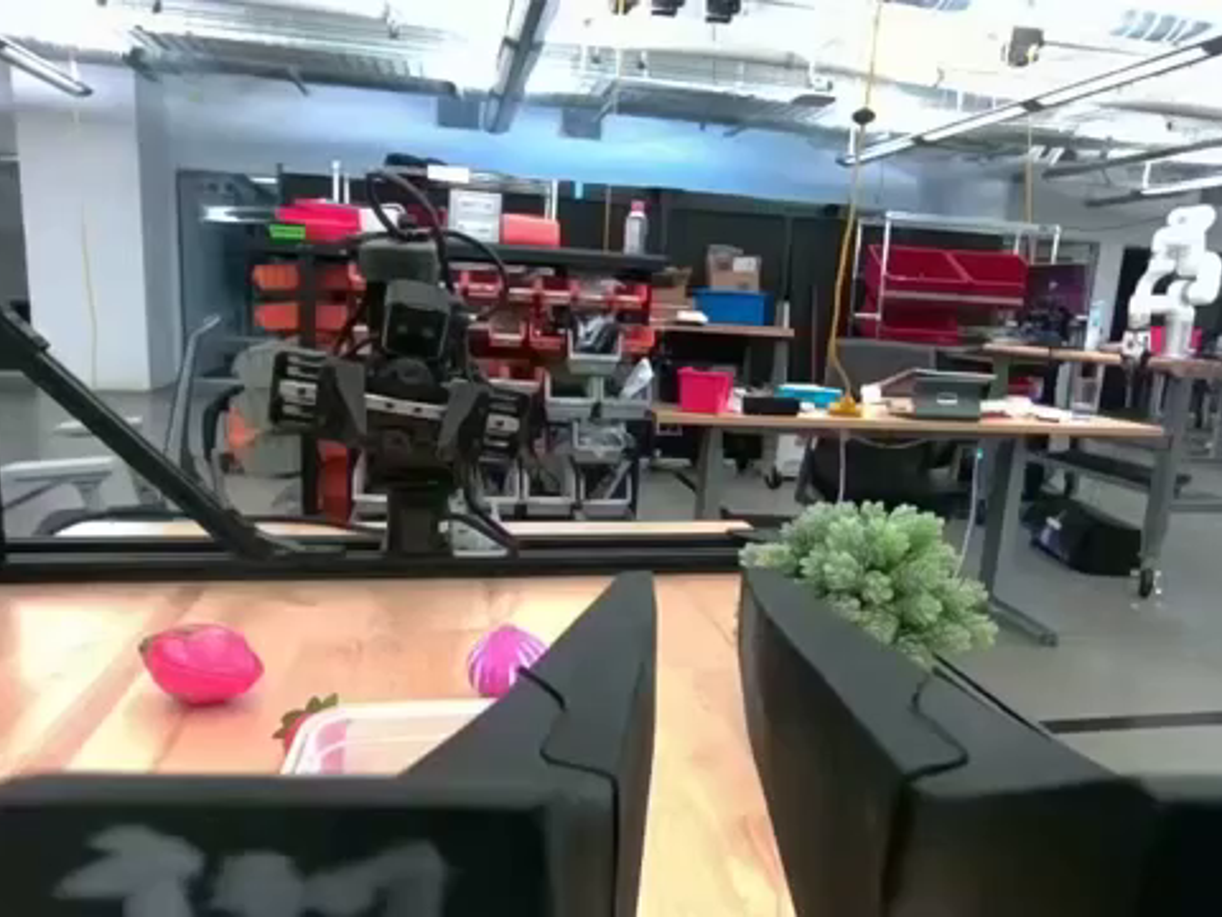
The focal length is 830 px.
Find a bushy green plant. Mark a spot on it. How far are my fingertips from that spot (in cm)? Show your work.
Where the fingertips would meet: at (694, 602), depth ≈ 10.9 cm
Bushy green plant: at (869, 551), depth ≈ 47.4 cm
Ahead = object depth - fingertip depth = 47.4 - 10.9 = 36.5 cm
Right of the fingertips ≈ 13.6 cm
Down from the fingertips ≈ 3.3 cm
Straight-line distance = √(ahead² + right² + down²) = √(36.5² + 13.6² + 3.3²) = 39.1 cm
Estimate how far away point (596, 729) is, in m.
0.065
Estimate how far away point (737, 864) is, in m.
0.388
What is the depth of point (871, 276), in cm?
493.2
